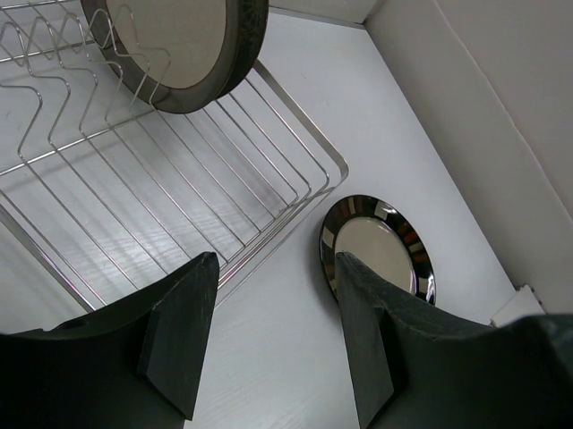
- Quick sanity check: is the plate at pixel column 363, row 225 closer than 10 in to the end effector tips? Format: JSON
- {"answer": false}
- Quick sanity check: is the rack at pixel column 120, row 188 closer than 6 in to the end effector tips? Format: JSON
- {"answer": false}
